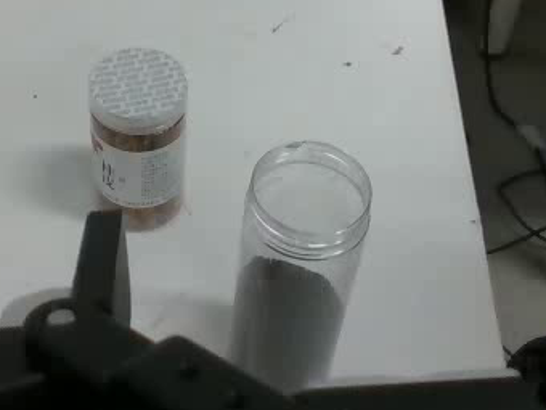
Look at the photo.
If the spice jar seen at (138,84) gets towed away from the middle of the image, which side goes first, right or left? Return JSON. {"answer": "left"}
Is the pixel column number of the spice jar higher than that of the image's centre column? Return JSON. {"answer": "no"}
